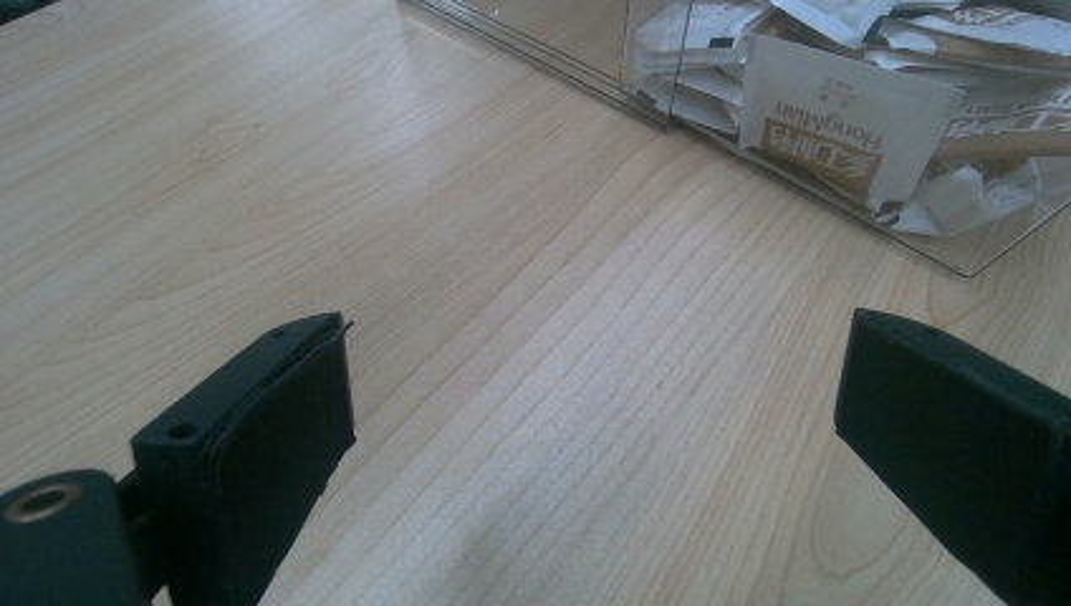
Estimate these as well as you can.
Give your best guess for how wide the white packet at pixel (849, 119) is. 44 mm
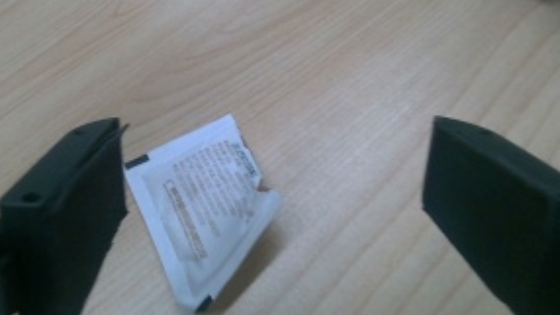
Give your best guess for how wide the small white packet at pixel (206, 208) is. 44 mm
